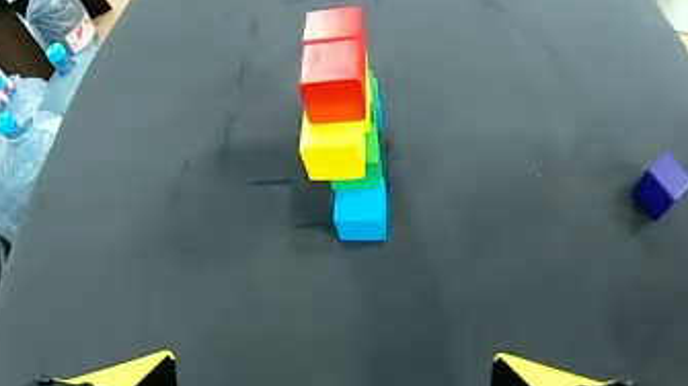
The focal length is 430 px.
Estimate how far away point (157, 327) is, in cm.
27.5
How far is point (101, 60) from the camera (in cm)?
45.4
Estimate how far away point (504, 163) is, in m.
0.296
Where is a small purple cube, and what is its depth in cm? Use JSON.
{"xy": [666, 181], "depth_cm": 23.2}
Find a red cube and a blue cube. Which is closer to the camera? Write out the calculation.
Red cube: at (333, 81), depth ≈ 19.9 cm
Blue cube: at (360, 208), depth ≈ 26.2 cm
Compare the depths: 19.9 < 26.2
Closer: red cube
